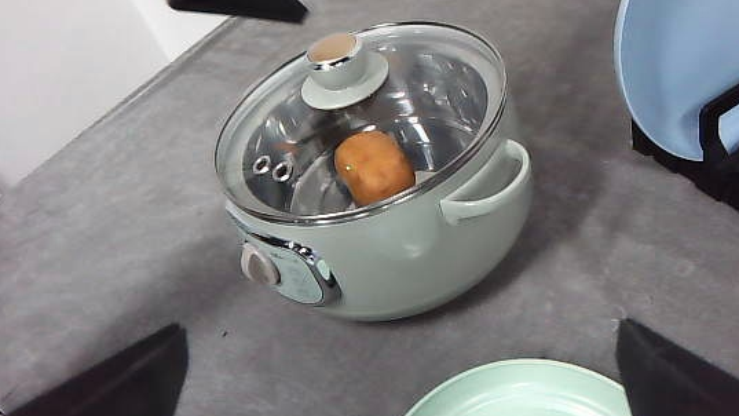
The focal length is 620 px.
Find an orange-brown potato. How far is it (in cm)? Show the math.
Location: (373, 167)
Edge pixels: (343, 180), (401, 151)
Size in the image = sqrt((401 - 343)^2 + (180 - 151)^2) = 65 px
Physical size: about 5.5 cm
Depth = focal length * physical size / size in the image = 620 * 5.5 / 65 = 52.5 cm
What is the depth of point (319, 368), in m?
0.496
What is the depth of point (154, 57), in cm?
159.6
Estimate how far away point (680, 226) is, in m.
0.494
